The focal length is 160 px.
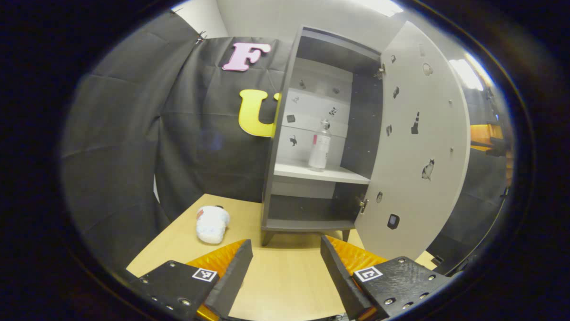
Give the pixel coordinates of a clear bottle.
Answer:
(319, 151)

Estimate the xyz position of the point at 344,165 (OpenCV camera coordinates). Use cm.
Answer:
(30.6, 2.6, 73.7)

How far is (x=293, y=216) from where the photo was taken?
0.569m

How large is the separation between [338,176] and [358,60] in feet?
2.124

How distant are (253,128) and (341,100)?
0.545 meters

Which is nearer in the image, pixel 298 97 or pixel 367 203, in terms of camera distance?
pixel 367 203

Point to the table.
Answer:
(287,280)

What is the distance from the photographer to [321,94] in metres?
0.721

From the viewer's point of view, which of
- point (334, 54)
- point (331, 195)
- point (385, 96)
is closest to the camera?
point (385, 96)

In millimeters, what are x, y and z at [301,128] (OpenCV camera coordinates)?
(84, -183, 742)

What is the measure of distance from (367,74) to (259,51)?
818mm

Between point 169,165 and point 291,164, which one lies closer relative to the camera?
point 291,164

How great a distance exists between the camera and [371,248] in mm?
354

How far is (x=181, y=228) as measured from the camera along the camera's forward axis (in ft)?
1.643

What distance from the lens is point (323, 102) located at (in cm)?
72.9

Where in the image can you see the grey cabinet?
[280, 133]

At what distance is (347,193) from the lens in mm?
649

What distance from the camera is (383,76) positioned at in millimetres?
430

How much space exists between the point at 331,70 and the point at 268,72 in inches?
17.27

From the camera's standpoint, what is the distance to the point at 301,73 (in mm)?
687
